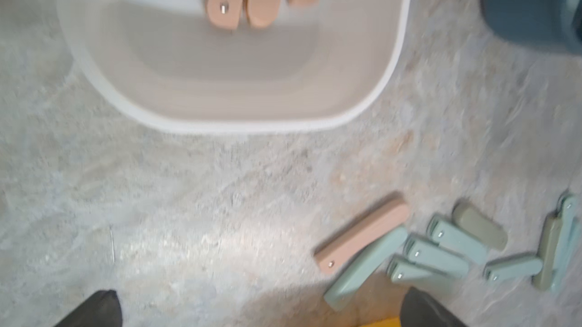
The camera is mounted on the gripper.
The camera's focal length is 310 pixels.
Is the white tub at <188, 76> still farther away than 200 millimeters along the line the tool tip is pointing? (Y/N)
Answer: N
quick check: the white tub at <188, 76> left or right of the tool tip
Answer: With the gripper as reference, the white tub at <188, 76> sits to the left.
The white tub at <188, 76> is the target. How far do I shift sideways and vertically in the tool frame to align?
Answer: To line the gripper up with the white tub at <188, 76> in its own frame, it should move 46 millimeters to the left and 30 millimeters up.
